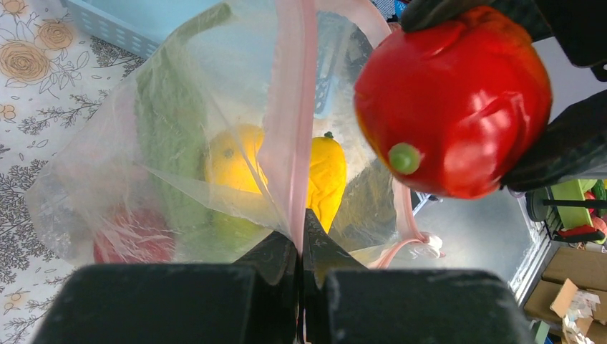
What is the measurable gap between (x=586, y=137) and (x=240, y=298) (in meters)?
0.074

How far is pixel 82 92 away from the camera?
12.77 inches

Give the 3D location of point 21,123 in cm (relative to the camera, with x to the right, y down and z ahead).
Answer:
(-27.8, -5.1, 29.9)

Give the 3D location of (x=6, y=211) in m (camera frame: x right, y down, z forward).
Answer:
(-0.286, 0.034, 0.292)

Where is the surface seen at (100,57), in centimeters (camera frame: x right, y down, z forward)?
(-22.4, -12.8, 33.3)

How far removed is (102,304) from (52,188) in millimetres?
360

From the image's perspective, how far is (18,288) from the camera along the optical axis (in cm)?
29.6

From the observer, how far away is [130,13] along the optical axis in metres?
0.348

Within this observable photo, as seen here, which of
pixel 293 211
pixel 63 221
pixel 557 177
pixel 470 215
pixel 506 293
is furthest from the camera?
pixel 470 215

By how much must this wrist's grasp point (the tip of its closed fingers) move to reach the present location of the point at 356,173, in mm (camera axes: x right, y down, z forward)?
(39, -20, 71)

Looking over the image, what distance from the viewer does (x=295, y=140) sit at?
0.108 meters

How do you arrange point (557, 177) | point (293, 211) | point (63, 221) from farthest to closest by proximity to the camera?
point (63, 221) → point (293, 211) → point (557, 177)

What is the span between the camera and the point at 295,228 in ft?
0.367

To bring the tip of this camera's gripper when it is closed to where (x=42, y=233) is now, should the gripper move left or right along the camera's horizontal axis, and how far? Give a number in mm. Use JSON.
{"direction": "left", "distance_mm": 260}

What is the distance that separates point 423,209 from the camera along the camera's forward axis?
612 millimetres

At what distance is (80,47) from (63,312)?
1.289 ft

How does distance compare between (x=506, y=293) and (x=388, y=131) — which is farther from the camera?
(x=388, y=131)

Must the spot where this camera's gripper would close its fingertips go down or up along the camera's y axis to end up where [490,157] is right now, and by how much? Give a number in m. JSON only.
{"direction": "up", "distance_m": 0.023}

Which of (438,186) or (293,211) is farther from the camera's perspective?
(293,211)

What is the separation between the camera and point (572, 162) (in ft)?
0.199

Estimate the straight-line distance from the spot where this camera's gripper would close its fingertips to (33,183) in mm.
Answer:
308

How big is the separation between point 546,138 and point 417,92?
0.105 feet

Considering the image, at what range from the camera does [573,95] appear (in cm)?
64.1

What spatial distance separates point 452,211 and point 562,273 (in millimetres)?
505

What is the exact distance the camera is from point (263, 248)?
3.67 inches

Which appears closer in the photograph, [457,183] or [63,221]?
[457,183]

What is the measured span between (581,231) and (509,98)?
44.48 inches
